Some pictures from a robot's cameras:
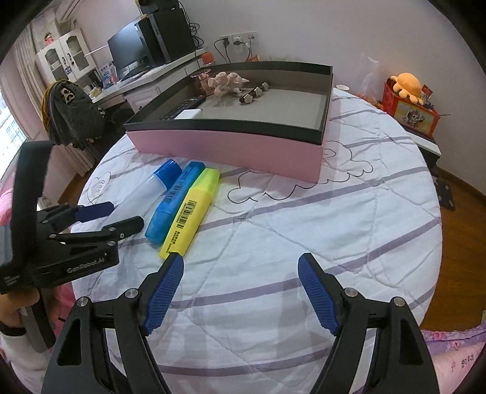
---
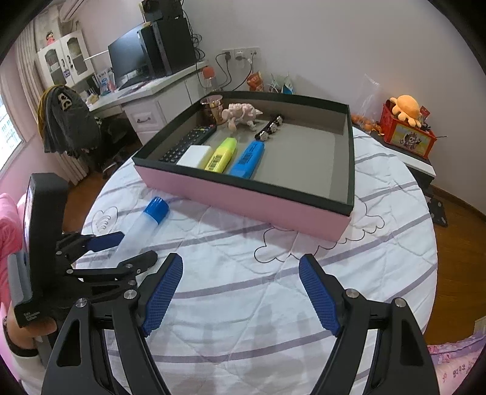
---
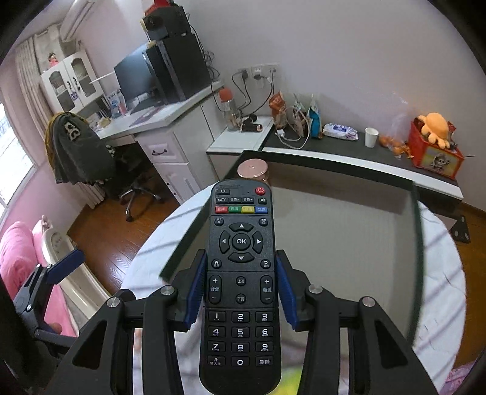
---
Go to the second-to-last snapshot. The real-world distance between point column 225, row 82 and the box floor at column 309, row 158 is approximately 1.12 m.
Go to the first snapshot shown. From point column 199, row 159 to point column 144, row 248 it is 0.12 m.
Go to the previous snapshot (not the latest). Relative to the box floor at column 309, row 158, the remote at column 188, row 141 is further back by 0.05 m.
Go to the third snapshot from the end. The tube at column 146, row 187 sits 0.19 m from the camera.
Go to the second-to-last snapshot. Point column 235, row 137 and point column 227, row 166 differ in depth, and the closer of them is point column 227, row 166.
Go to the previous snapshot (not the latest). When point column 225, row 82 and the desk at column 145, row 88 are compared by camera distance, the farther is point column 225, row 82.
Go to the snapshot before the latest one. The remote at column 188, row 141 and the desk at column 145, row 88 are 0.75 m apart.
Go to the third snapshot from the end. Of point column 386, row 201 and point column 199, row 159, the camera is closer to point column 386, row 201.
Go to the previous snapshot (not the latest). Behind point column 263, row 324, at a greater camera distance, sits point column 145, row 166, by 0.09 m.
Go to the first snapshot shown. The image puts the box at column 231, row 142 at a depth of 0.18 m.
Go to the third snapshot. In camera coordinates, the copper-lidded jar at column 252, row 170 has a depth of 0.26 m.
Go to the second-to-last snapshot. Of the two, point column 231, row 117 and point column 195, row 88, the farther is point column 195, row 88.
